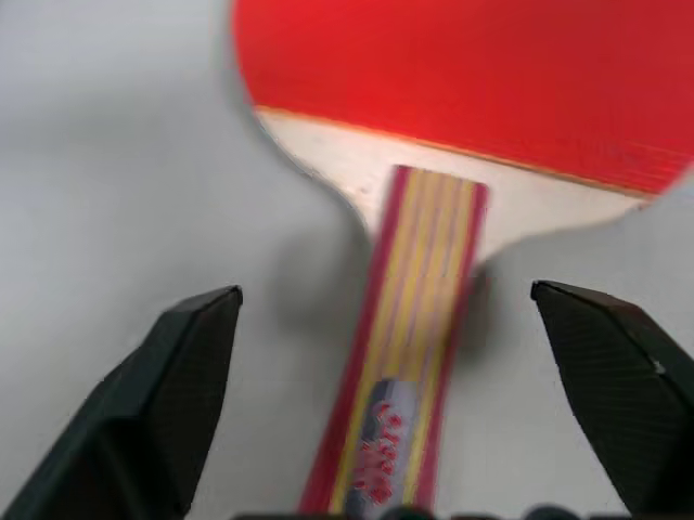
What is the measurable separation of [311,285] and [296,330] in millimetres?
14

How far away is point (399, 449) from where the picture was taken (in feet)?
0.300

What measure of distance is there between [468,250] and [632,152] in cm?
6.5

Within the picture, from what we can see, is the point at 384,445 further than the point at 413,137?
No

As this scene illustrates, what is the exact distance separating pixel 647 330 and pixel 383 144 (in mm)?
84

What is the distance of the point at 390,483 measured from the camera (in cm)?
8.9

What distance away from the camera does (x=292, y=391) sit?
0.115 m

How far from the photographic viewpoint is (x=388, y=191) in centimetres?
11.6

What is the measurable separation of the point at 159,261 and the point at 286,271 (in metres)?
0.039

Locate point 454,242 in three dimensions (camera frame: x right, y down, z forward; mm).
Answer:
(29, -5, 110)

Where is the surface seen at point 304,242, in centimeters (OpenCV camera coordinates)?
(-1.1, -0.5, 13.1)

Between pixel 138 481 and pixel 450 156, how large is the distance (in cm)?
11.0

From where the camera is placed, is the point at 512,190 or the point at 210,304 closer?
the point at 210,304

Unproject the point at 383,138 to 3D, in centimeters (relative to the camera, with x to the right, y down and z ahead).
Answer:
(1.3, -3.7, 12.9)

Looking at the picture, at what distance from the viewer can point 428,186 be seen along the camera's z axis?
0.115 metres

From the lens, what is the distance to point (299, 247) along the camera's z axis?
13.1cm

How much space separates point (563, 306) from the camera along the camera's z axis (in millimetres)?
91

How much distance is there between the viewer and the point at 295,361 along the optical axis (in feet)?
0.390

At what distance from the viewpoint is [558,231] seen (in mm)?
126
